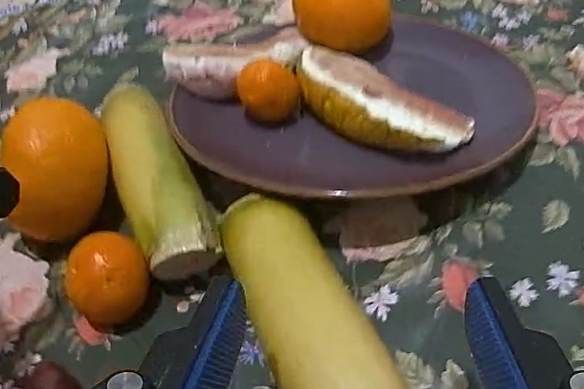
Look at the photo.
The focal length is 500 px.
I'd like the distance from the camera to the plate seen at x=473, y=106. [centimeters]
The depth is 25.4 centimeters.
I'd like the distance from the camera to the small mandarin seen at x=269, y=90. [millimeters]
That's 239 millimeters.
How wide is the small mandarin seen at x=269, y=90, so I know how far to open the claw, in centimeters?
Best guess: 3.4 centimeters.
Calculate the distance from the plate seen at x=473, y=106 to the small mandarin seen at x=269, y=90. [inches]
Just about 4.2 inches.
